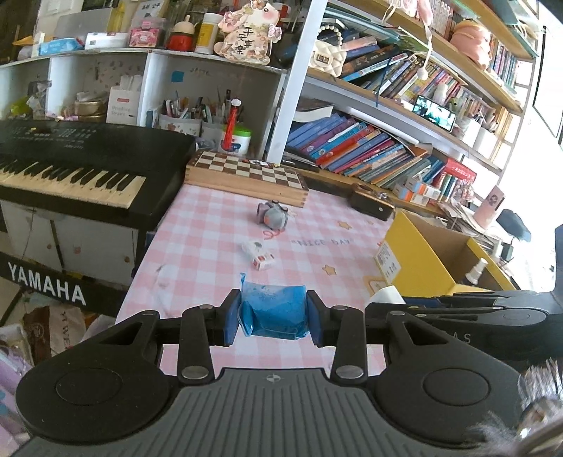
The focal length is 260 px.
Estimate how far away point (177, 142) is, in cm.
62.4
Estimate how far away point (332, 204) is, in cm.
70.4
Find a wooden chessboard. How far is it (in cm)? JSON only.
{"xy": [246, 177], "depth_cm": 57.9}
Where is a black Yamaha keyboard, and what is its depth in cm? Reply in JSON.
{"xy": [70, 165], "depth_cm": 46.6}
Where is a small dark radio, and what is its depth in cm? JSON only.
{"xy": [371, 205], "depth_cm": 70.1}
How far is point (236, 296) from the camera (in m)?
0.13
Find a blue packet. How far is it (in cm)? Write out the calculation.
Location: (274, 310)
Edge pixels: (273, 338), (275, 285)
Span in the image = √((275 - 273)² + (338 - 285)²) = 53 px
Physical span ≈ 2.9 cm
Depth = focal length · physical span / span in the image = 260 · 2.9 / 53 = 14.2 cm
